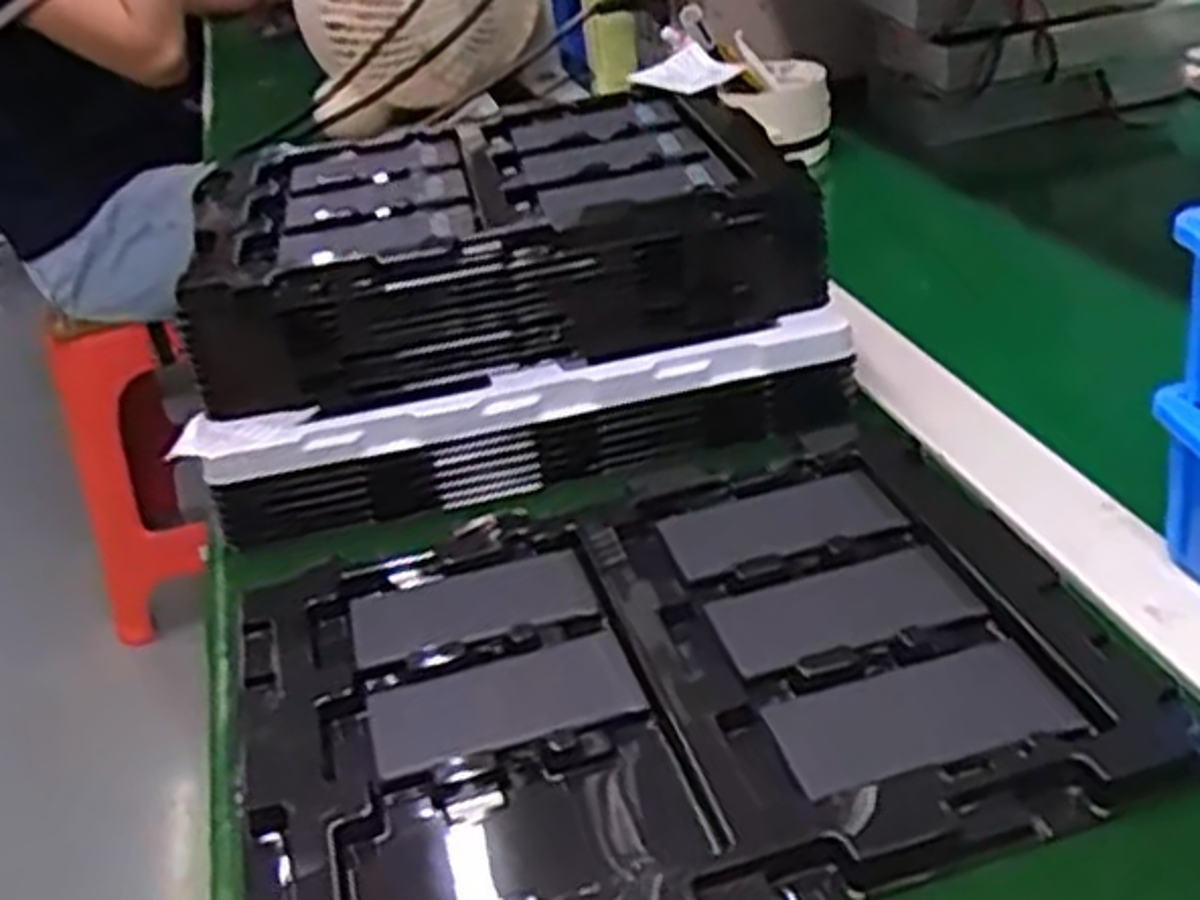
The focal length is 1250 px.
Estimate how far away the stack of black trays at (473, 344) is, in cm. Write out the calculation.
Opposite edges: (173, 452), (849, 331)
Real size: about 33.5 cm
Apparent size = sqrt((849 - 173)^2 + (452 - 331)^2) = 687 px
Distance = focal length * real size / apparent size = 1250 * 33.5 / 687 = 61.0 cm
